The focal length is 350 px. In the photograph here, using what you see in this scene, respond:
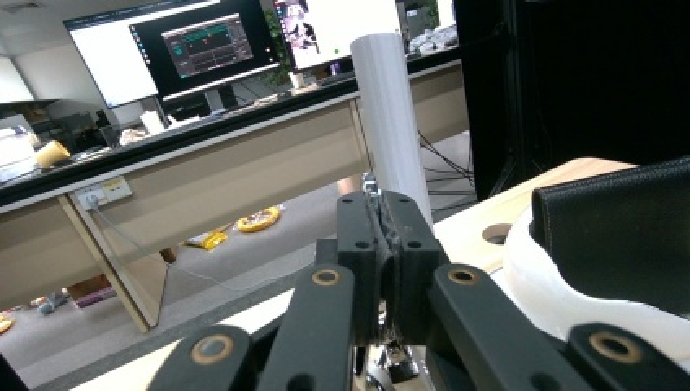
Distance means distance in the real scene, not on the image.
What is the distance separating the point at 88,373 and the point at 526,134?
1990 millimetres

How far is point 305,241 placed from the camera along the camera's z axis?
1911mm

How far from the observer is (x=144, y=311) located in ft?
5.056

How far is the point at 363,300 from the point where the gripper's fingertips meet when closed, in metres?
0.035

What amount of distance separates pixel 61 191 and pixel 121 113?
11.500 ft

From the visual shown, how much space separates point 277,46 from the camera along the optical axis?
1.799m

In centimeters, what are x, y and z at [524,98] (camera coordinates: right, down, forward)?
(67.0, -36.1, 130.6)

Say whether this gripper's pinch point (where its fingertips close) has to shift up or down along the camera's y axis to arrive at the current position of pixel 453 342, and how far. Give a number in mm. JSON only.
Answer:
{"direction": "down", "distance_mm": 20}

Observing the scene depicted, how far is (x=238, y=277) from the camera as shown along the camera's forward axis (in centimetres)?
174.3

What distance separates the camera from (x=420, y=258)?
81 millimetres

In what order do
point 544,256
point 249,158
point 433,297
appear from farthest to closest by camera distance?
point 249,158
point 544,256
point 433,297

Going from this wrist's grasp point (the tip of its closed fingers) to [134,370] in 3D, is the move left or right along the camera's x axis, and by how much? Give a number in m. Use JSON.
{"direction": "left", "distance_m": 0.241}

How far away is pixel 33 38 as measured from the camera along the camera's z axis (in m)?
3.526

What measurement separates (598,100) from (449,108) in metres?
0.676

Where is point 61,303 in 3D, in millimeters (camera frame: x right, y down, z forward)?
(-1656, 631, 2045)

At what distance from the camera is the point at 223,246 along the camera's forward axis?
209.1cm

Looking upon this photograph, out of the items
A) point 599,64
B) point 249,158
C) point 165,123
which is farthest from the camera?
point 165,123

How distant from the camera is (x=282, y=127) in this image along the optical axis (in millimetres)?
1509

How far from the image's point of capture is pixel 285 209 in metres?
2.394

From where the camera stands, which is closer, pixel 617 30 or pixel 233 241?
pixel 617 30

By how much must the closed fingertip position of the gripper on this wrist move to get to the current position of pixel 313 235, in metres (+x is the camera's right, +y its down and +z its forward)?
(-0.183, 0.213, 1.853)

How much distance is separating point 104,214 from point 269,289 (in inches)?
28.91

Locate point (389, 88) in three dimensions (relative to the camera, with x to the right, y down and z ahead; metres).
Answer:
(0.019, -0.045, 0.149)

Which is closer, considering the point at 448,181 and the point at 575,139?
the point at 575,139

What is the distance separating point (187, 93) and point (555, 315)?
186.9 cm

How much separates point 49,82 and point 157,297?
11.208 feet
